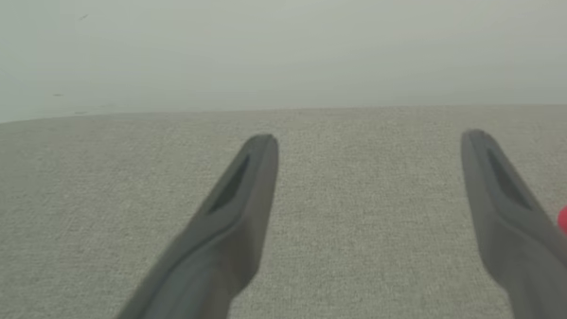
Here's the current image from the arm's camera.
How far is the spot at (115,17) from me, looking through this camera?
The spot at (115,17) sits about 25.1 inches away.
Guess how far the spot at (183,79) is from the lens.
Roughly 26.6 inches.
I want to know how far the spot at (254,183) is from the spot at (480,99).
The distance is about 24.8 inches.
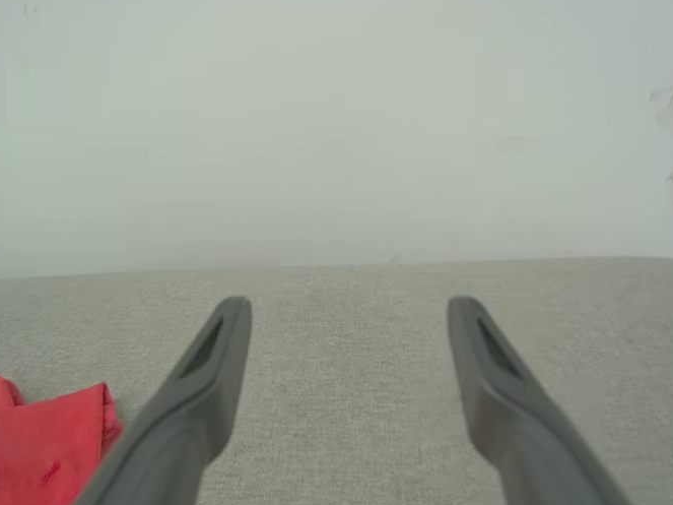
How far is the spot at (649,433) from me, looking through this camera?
The spot at (649,433) sits about 10.9 inches away.
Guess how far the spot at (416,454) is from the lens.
Roughly 10.7 inches.
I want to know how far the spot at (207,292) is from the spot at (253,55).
The distance is about 11.3 inches.
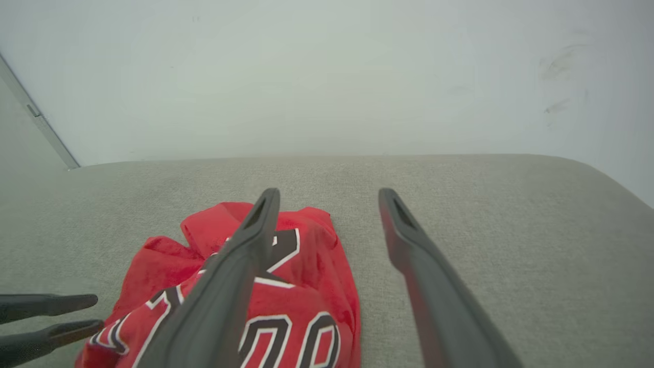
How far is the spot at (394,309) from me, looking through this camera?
The spot at (394,309) sits about 8.1 inches away.
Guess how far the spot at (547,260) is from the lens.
Roughly 9.1 inches.
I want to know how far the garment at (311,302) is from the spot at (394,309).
The distance is about 3.6 inches.
